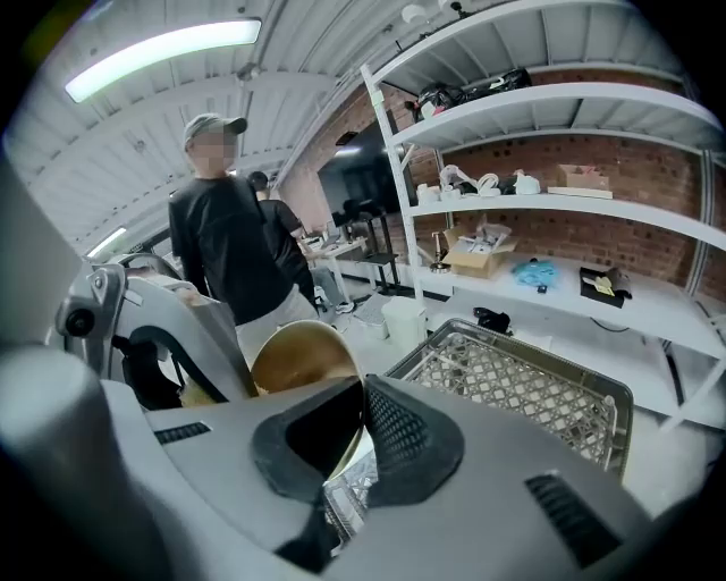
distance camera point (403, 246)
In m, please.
1.759
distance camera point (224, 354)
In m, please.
0.077
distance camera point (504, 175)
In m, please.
0.813
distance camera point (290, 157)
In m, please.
2.436
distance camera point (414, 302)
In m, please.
1.140
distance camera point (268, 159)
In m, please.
2.346
